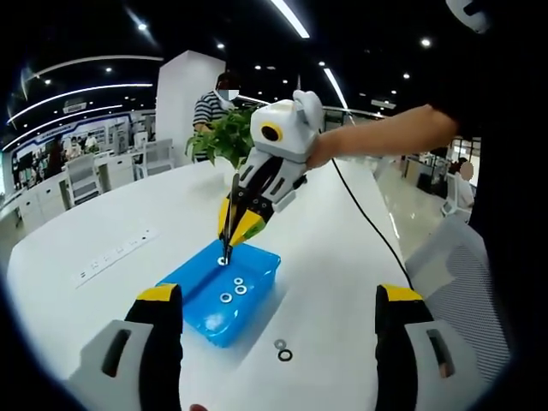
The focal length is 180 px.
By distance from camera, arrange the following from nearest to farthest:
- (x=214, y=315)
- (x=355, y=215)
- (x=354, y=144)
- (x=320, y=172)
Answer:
(x=214, y=315), (x=354, y=144), (x=355, y=215), (x=320, y=172)

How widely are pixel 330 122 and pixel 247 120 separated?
19.011ft

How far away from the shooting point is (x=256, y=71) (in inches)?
141.89

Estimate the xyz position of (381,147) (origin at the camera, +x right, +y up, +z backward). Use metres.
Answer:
(0.162, 0.092, -0.240)

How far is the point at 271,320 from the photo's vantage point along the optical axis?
223 millimetres

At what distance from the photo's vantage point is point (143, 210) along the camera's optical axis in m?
0.486

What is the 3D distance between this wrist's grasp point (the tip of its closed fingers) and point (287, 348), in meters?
0.142

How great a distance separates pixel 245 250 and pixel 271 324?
0.441ft

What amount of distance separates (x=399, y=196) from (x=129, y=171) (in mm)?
4880

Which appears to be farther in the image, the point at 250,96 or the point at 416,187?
the point at 250,96

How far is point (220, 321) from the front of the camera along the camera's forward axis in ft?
0.684

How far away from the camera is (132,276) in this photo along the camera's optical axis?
0.245 metres

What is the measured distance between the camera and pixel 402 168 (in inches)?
176.27

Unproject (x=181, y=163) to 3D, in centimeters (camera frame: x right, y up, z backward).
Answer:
(-169.9, 76.7, -282.4)

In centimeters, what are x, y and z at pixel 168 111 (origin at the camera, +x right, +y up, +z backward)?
(-206.0, 177.8, -260.3)

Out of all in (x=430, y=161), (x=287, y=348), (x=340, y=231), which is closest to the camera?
(x=287, y=348)

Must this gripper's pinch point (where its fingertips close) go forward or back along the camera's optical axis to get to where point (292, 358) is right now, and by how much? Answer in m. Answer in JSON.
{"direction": "forward", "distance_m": 0.052}

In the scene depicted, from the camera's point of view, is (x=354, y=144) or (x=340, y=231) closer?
(x=354, y=144)

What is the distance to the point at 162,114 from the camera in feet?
8.623

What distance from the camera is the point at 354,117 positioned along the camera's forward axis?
207.11 inches

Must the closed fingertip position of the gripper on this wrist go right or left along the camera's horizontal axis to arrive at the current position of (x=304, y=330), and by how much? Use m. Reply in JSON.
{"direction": "right", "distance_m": 0.033}

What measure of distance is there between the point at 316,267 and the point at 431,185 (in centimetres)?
523.8

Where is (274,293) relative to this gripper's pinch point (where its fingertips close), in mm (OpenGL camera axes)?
(-9, -83, -157)

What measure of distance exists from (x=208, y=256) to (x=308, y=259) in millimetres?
195

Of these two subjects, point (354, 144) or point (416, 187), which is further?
point (416, 187)

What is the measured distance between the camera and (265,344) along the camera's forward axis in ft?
0.608

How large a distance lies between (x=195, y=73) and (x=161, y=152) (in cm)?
176.2
